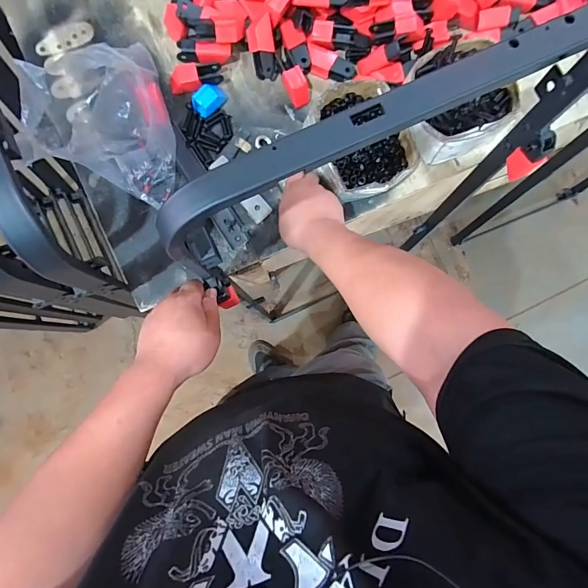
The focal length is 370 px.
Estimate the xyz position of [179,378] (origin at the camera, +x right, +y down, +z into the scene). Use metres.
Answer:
(-0.121, 0.089, 0.388)

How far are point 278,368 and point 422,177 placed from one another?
83.4cm

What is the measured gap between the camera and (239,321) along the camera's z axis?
4.522 feet

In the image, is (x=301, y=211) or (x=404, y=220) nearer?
(x=301, y=211)

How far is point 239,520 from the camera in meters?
0.27

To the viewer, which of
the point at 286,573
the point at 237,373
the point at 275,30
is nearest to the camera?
the point at 286,573

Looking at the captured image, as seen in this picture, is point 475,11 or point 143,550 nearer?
point 143,550

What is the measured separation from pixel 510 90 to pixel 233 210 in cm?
47.9

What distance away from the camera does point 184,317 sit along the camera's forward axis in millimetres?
406

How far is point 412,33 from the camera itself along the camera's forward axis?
0.58 m

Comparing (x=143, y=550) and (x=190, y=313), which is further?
(x=190, y=313)

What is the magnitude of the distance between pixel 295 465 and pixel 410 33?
64.2 cm

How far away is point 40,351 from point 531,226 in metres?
2.01

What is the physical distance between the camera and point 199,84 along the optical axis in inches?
23.16

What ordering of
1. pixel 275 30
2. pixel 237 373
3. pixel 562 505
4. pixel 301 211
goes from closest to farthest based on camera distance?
pixel 562 505 → pixel 301 211 → pixel 275 30 → pixel 237 373

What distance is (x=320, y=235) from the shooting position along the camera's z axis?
471 millimetres

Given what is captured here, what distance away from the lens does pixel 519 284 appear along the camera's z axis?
1618 mm

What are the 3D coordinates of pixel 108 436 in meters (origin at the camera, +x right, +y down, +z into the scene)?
(-0.170, 0.131, 0.336)

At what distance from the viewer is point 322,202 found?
53.1 centimetres

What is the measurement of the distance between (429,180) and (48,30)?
0.68 metres

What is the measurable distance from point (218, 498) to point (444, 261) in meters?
1.37

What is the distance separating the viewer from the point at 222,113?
606 millimetres

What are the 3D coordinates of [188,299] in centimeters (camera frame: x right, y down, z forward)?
(-12.0, 0.6, 41.8)
